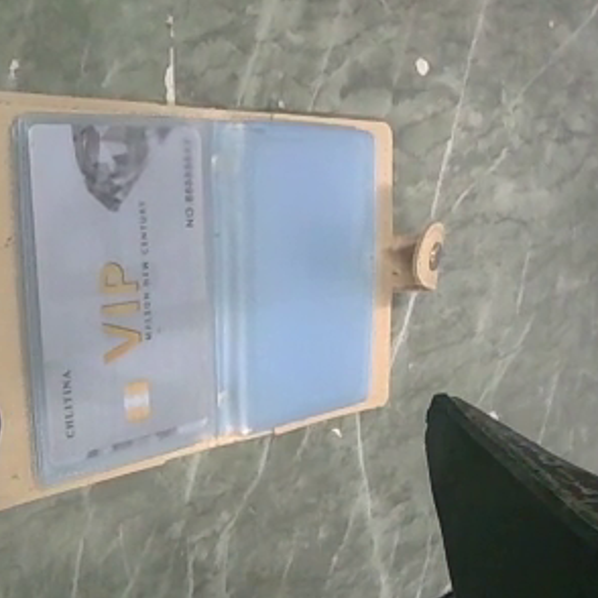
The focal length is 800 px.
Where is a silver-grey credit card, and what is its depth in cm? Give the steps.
Position in the image: (123, 369)
Endpoints: (107, 121), (128, 458)
Span in pixels = √((128 - 107)² + (458 - 121)²) = 338 px
Physical span ≈ 9.6 cm
Depth = focal length × physical span / span in pixels = 800 × 9.6 / 338 = 22.7 cm
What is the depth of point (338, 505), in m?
0.30
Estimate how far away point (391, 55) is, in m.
0.29
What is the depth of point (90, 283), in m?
0.22
